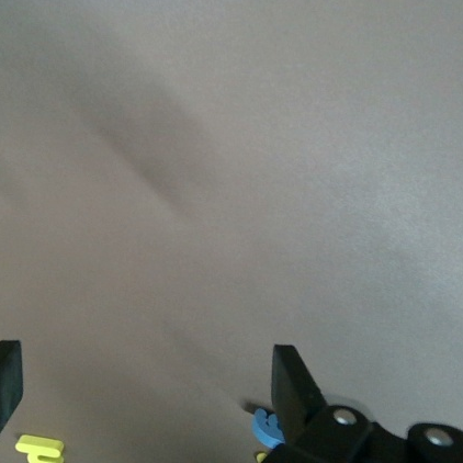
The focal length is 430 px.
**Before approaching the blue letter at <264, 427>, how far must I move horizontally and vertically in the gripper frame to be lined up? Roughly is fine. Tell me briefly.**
You'd move 69 mm right and 93 mm down.

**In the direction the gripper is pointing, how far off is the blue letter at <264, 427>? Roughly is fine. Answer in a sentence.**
The forward distance from the fingertips along the gripper's axis to the blue letter at <264, 427> is 105 mm.

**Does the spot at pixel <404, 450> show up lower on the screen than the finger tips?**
Yes.

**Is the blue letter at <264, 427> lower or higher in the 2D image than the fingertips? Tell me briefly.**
In the 2D image, the blue letter at <264, 427> appears lower than the fingertips.

